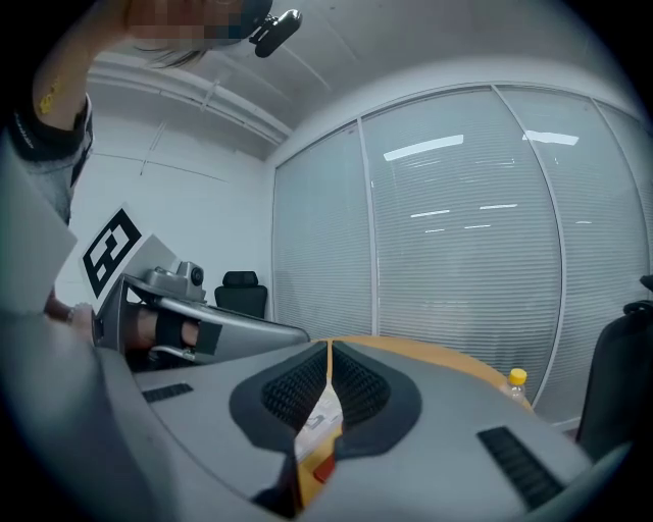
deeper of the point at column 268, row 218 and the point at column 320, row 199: point at column 268, row 218
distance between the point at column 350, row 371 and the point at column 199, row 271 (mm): 150
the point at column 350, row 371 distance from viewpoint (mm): 76
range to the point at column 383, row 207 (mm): 904
